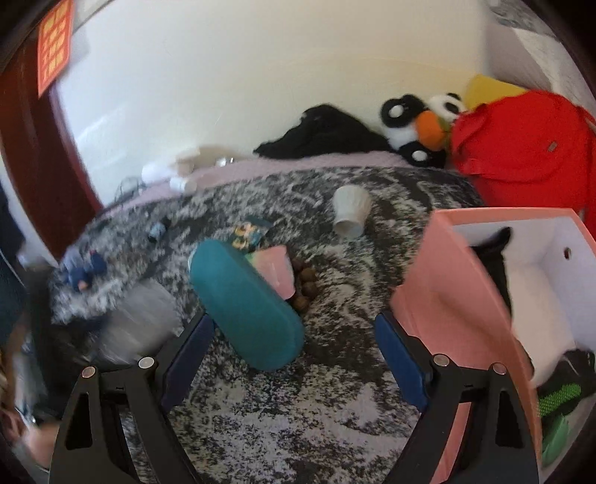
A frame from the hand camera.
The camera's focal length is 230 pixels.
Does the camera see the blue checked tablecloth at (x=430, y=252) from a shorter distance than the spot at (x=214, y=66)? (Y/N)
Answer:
Not in this picture
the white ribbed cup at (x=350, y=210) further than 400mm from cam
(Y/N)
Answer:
N
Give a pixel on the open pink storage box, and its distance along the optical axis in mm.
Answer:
(x=447, y=298), 133mm
